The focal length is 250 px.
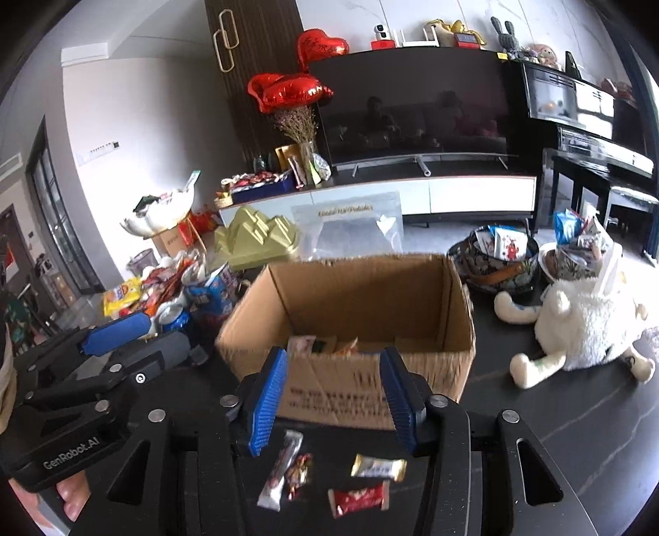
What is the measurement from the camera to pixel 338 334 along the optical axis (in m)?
0.38

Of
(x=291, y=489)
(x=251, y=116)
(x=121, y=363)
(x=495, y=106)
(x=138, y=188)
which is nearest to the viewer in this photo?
(x=121, y=363)

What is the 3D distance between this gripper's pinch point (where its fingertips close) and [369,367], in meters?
0.07

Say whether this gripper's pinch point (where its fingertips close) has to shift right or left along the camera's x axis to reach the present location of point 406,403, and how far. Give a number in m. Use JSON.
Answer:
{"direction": "right", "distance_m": 0.024}

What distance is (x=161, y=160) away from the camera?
76.96 inches

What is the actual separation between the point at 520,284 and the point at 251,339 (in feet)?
1.47

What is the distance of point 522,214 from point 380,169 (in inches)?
35.41

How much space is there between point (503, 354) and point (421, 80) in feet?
4.91

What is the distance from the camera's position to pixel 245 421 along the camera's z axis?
0.232 ft

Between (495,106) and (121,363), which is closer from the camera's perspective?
(121,363)

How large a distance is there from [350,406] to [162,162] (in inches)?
112.30

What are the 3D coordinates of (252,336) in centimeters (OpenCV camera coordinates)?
(-9.6, 6.2, 28.7)

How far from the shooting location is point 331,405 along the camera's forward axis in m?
0.24

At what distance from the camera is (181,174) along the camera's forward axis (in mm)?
2261

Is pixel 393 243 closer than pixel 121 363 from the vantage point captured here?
No

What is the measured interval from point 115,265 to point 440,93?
2696mm

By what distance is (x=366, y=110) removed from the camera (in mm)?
1241

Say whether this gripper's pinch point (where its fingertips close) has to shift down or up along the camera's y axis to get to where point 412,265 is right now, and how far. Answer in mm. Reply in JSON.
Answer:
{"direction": "up", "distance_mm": 57}

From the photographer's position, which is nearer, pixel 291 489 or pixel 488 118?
pixel 291 489

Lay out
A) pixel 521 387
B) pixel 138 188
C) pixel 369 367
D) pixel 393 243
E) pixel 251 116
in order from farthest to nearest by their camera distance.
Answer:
pixel 138 188 → pixel 251 116 → pixel 393 243 → pixel 521 387 → pixel 369 367

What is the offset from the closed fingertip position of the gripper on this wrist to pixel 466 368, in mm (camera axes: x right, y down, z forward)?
(98, 27, 35)

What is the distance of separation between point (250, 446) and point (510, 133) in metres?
1.84

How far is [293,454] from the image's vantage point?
248 mm

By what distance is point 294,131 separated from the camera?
4.359 feet

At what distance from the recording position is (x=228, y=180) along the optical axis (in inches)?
57.90

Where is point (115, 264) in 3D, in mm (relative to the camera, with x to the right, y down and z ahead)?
(-1844, -166, 1553)

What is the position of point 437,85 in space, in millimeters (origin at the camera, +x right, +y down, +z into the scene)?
(603, -1149, 1043)
